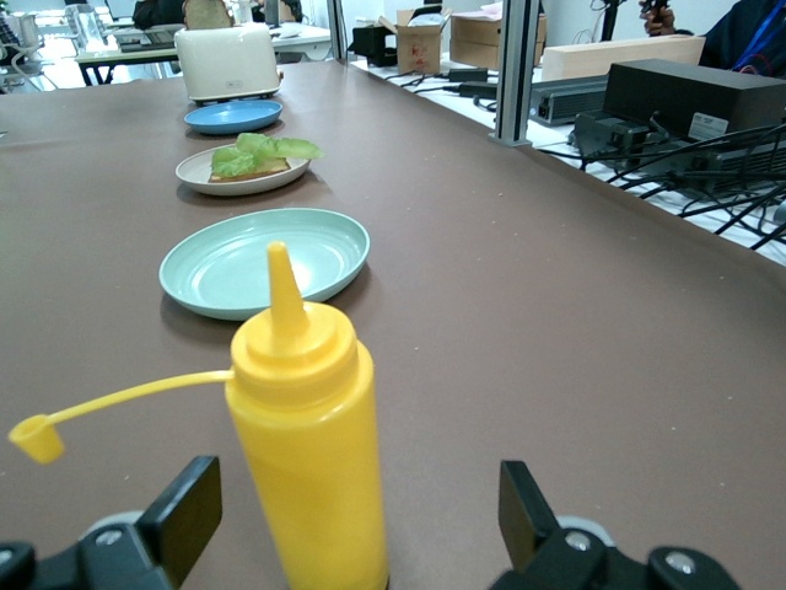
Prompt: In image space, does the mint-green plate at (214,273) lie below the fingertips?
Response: no

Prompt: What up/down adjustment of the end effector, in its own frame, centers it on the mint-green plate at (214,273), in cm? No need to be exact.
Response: 5 centimetres up

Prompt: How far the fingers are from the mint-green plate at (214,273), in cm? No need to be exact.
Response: 36 centimetres

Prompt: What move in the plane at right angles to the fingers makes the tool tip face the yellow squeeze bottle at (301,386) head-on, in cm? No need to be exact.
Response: 2 centimetres to the left; 4 centimetres up

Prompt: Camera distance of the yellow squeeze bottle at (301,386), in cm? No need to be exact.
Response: 13 centimetres

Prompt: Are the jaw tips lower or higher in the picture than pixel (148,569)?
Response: higher

